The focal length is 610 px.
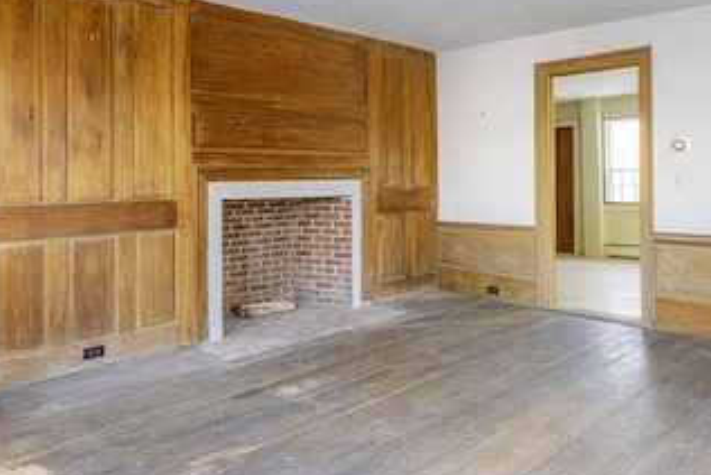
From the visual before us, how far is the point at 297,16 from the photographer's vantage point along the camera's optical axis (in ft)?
16.0

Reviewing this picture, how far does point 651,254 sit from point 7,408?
440 cm

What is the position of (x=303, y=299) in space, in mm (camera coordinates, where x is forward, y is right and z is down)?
(6099, -472, 566)

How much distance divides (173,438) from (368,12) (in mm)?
3303

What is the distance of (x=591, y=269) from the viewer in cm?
783

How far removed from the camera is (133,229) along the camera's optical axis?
4.27m

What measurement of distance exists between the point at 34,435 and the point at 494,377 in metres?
2.40

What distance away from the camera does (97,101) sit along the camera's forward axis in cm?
403

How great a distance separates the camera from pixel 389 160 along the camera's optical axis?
5.90 m

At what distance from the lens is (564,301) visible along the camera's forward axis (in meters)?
5.74

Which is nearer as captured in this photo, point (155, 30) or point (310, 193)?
point (155, 30)

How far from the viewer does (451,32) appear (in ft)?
17.4

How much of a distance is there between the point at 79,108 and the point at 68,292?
115 cm

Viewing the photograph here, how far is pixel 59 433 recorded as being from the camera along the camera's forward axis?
3.15m

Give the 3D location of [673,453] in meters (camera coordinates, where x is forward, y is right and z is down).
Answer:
(2.63, 1.38, 0.92)

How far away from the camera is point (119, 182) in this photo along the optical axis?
4.19m

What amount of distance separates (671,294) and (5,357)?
453 centimetres

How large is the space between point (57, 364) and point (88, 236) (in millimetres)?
790

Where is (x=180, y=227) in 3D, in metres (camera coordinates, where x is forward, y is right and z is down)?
(4.49, -1.22, -0.10)

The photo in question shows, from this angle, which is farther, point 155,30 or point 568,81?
point 568,81

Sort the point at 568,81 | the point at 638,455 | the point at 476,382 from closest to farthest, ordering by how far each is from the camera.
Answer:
1. the point at 638,455
2. the point at 476,382
3. the point at 568,81

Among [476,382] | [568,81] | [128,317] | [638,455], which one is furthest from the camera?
[568,81]
